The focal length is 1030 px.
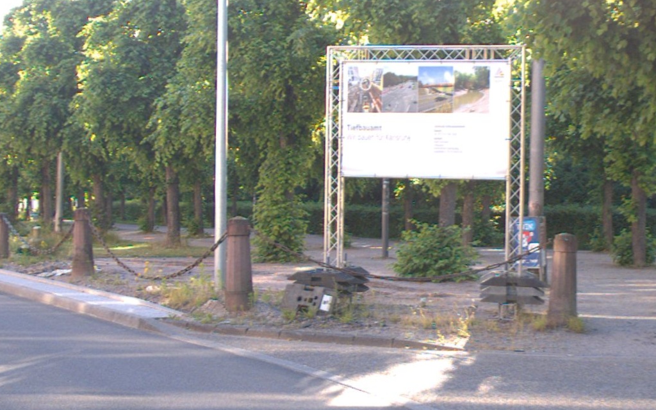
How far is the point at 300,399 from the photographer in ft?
28.3

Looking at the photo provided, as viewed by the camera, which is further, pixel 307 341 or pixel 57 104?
pixel 57 104

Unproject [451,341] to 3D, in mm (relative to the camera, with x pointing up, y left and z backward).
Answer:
(-1510, -1443, -11969)

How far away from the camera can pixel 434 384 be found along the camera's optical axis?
9002 mm

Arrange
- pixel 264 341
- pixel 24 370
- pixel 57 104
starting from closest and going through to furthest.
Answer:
pixel 24 370, pixel 264 341, pixel 57 104

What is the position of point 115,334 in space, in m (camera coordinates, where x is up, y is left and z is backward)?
(-1.55, 2.64, -13.32)

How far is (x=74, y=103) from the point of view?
3656 centimetres

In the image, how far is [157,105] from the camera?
101 ft

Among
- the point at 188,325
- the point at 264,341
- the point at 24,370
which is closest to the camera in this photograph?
the point at 24,370

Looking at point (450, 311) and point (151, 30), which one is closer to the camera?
point (450, 311)

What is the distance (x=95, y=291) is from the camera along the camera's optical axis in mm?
17379

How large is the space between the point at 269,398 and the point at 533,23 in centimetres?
707

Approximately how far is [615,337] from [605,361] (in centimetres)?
199

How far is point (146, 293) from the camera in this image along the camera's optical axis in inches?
655

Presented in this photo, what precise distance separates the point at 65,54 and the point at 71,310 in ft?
73.9

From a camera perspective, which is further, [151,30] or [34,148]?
[34,148]

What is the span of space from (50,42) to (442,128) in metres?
25.8

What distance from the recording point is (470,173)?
14.0m

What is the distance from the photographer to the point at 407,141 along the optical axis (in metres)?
14.2

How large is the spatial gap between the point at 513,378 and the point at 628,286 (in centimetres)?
1013

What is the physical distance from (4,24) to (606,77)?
40.4 meters

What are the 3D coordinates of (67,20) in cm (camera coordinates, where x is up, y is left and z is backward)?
(612, 900, -3727)

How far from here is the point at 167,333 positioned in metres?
13.2
